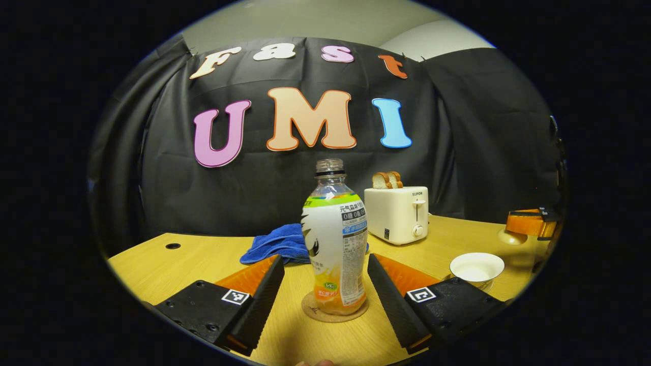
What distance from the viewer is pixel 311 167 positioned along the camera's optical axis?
637mm

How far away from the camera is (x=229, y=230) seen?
56.3 centimetres

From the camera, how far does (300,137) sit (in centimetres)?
60.7

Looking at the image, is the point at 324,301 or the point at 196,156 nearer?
the point at 324,301

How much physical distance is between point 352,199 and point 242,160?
1.902ft

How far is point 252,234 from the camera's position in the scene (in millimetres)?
592

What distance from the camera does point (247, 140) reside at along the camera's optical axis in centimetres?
56.6

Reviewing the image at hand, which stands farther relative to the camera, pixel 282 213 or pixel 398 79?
pixel 398 79

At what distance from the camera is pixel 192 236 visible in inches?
16.94

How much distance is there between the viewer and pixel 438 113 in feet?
2.528

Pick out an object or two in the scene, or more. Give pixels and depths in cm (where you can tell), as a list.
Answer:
- open white teacup (476,266)
- crumpled blue cloth (279,244): 32.6 cm
- round coaster (313,313)
- white toaster (396,213): 39.0 cm
- wooden table (194,259)
- water bottle (335,244)

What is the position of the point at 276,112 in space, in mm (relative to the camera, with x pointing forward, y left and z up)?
(566, 204, 337)

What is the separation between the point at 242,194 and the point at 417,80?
1292 mm

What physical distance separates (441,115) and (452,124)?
0.100 m

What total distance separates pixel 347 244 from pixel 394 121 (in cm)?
79.1

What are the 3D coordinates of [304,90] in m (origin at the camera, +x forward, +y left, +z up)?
(0.601, 0.100, 0.480)

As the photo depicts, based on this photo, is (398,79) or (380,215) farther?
(398,79)

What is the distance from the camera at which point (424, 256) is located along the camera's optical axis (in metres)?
0.298
